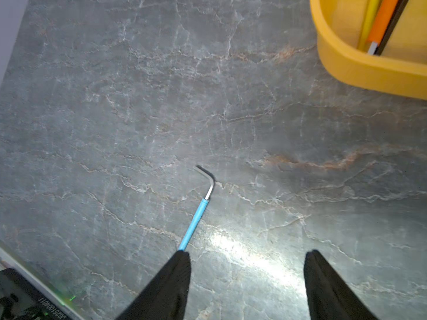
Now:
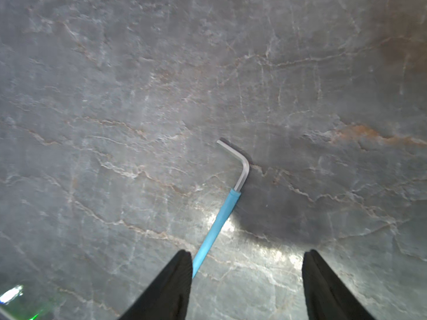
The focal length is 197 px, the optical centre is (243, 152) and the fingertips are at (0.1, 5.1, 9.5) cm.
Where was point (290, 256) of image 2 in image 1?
[240, 242]
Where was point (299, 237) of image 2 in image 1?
[245, 229]
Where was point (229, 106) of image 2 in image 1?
[202, 145]
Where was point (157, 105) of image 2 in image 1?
[159, 145]
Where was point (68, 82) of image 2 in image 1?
[106, 132]
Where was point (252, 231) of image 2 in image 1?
[216, 225]
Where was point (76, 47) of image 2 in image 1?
[112, 110]
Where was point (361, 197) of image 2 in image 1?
[281, 201]
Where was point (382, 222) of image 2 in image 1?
[295, 217]
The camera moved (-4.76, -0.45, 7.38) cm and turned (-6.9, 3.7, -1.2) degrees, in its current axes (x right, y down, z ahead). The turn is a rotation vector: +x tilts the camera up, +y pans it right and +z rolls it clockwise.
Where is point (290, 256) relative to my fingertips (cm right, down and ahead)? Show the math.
Match in image 1: (240, 242)
Lens distortion: small
With the camera's turn undone = (240, 242) rotated by (6.9, -3.7, 1.2) degrees = (226, 215)
Disparity in x = 226 - 290 = -64 px
Pixels from centre = 226 - 243 = -17 px
Depth = (focal length * move right - pixels from centre * move ahead) / disparity = (197 * (-4.76) - (-17) * 7.38) / (-64) = (-937.72 - (-125.46)) / (-64) = -812.26 / (-64) = 12.7 cm
Right of the camera: about 3.0 cm
Down from the camera: about 6.3 cm
Offset = (right, down, depth) - fingertips = (3.0, 6.3, 12.7) - (0.1, 5.1, 9.5) = (2.9, 1.2, 3.2) cm
Would closing now pinch that exact spot? no
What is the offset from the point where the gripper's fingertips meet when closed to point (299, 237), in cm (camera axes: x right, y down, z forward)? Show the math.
Match in image 1: (245, 229)
Lens distortion: small
With the camera's turn undone = (245, 229) rotated by (6.9, -3.7, 1.2) degrees = (231, 203)
Disparity in x = 231 - 299 = -68 px
Pixels from centre = 231 - 243 = -12 px
Depth = (focal length * move right - pixels from centre * move ahead) / disparity = (197 * (-4.76) - (-12) * 7.38) / (-68) = (-937.72 - (-88.56)) / (-68) = -849.16 / (-68) = 12.5 cm
Right of the camera: about 3.6 cm
Down from the camera: about 5.0 cm
Offset = (right, down, depth) - fingertips = (3.6, 5.0, 12.5) - (0.1, 5.1, 9.5) = (3.5, -0.1, 3.0) cm
Would closing now pinch that exact spot? no
